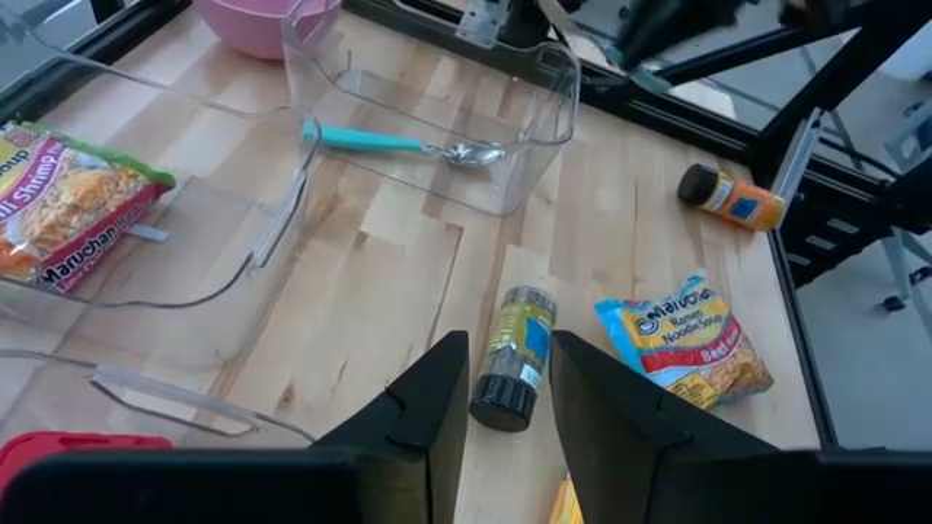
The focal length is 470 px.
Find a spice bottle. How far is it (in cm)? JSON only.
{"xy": [733, 198], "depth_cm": 54.0}
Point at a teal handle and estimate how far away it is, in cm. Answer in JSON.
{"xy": [338, 137], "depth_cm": 44.9}
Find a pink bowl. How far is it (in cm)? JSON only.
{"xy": [243, 21], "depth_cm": 43.2}
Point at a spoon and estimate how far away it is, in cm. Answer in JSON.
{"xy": [463, 155], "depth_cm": 49.0}
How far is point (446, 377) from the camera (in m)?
0.080
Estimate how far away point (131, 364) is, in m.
0.300
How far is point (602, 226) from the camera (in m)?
0.500
